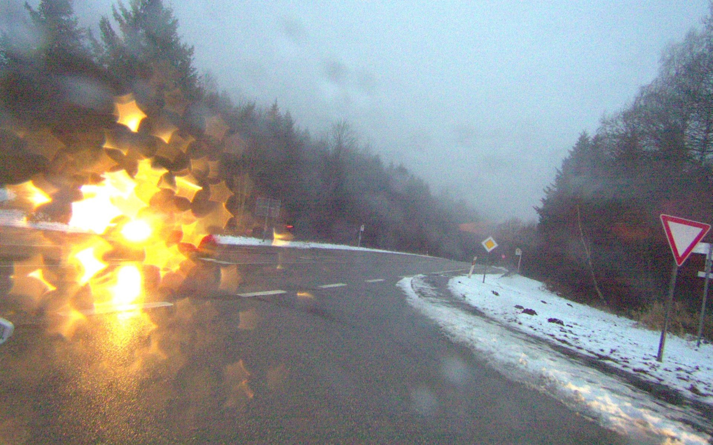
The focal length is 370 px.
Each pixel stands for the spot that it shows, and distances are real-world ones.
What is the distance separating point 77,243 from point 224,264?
16.5 ft

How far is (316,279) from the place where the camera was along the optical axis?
441 inches

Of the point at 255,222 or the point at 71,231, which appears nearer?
the point at 71,231

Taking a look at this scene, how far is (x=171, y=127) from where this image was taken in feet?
108

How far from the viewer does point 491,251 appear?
58.3ft

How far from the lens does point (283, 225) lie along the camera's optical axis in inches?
1777

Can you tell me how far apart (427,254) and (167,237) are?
6081 centimetres

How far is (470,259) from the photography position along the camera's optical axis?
18.1 metres

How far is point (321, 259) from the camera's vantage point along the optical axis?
19.1 meters

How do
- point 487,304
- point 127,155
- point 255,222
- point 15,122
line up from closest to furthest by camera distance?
point 487,304
point 15,122
point 127,155
point 255,222

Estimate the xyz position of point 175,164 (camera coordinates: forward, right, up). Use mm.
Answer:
(33692, -16835, 6069)

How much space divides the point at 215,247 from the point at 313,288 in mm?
5218

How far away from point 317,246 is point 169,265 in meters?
24.0

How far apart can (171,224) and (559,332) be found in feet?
35.9

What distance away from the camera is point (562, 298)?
19.9 m

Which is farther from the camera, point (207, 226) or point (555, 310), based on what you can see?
point (555, 310)

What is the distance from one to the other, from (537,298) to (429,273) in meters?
4.95

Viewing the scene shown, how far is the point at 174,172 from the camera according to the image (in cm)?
3352

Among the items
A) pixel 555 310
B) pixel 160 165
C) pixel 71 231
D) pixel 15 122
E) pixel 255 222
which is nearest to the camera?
pixel 555 310

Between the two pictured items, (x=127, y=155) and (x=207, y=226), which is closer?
(x=207, y=226)

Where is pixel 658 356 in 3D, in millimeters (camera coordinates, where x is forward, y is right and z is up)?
(6679, 5469, -2176)

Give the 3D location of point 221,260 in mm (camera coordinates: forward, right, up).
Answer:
(12877, -4807, -944)

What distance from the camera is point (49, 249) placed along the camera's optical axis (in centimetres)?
985
